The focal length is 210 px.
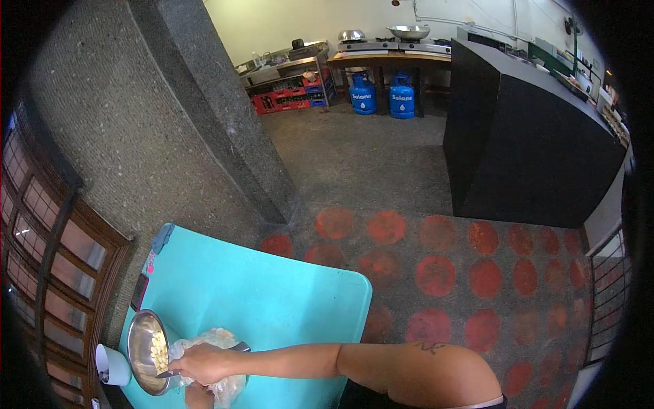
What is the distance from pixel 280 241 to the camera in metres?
1.398

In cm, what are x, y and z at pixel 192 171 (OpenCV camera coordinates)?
(-64.0, -19.6, 89.5)

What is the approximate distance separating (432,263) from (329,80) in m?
2.560

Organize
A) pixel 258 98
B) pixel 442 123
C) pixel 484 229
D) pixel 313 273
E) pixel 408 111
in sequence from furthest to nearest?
pixel 258 98 > pixel 408 111 > pixel 442 123 > pixel 484 229 > pixel 313 273

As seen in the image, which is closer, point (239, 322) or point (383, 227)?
point (239, 322)

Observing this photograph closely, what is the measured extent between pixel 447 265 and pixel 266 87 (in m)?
3.134

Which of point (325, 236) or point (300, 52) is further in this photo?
point (300, 52)

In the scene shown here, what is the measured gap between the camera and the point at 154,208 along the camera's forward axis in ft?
2.322

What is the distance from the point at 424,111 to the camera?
6.176ft

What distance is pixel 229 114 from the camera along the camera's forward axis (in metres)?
0.850

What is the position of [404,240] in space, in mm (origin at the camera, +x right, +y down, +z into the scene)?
(519, 187, 1207)

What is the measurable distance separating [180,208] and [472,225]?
5.665 feet

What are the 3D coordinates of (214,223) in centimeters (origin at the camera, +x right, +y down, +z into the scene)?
(-60.1, 7.6, 108.0)

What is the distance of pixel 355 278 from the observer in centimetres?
44.8

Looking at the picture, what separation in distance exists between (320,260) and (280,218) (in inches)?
15.69

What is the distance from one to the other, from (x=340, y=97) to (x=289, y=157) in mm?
1145

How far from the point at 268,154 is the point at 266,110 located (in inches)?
90.41

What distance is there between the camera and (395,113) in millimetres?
2027

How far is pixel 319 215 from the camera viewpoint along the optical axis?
4.835 feet

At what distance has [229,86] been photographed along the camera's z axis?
0.808 m

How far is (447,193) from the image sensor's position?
1446 mm

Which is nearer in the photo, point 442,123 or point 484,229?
point 484,229

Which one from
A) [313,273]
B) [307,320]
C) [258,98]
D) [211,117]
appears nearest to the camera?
[307,320]
